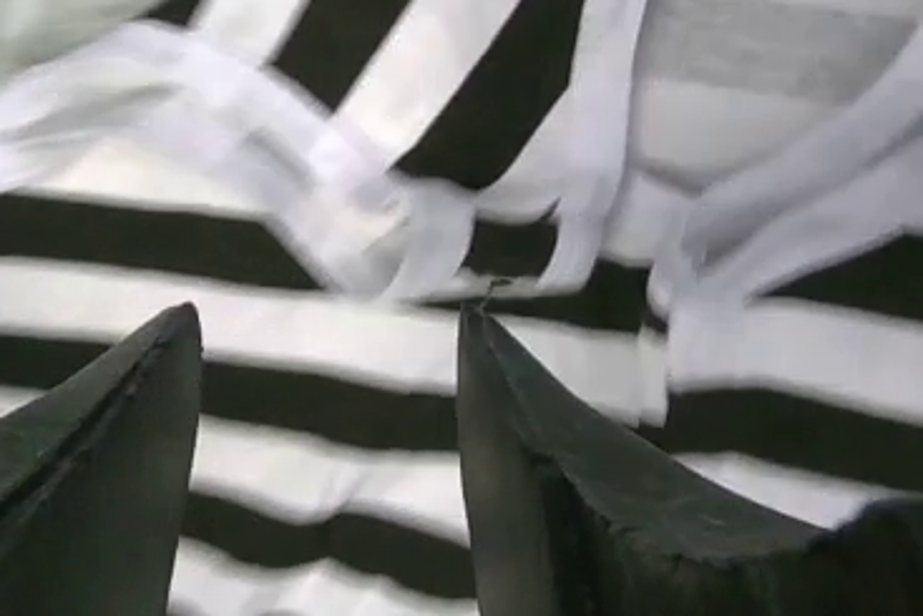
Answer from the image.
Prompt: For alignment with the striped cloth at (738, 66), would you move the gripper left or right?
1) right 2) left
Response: 1) right

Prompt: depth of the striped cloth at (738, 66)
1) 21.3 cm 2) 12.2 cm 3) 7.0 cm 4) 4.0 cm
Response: 1) 21.3 cm

